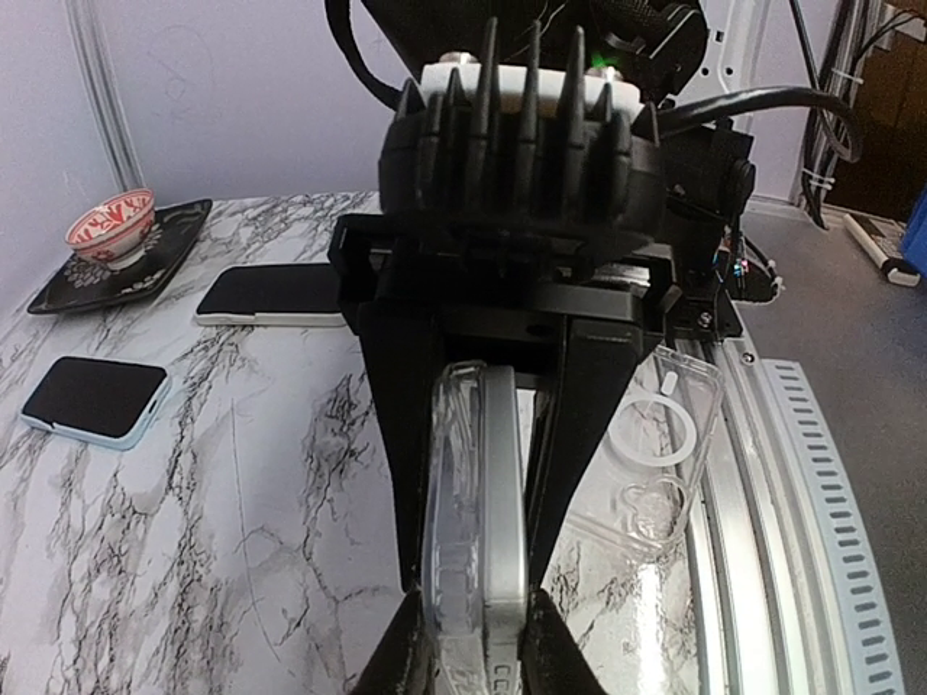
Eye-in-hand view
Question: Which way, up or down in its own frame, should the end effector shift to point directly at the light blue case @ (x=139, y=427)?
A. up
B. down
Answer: B

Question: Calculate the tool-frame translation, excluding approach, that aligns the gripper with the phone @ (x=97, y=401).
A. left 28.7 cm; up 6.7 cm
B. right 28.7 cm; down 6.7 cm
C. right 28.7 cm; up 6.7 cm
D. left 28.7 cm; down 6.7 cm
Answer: D

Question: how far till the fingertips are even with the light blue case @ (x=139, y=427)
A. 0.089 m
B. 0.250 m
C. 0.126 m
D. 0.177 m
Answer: D

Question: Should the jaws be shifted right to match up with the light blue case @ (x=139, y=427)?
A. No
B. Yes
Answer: A

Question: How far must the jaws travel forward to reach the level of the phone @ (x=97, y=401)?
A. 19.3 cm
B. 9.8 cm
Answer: A

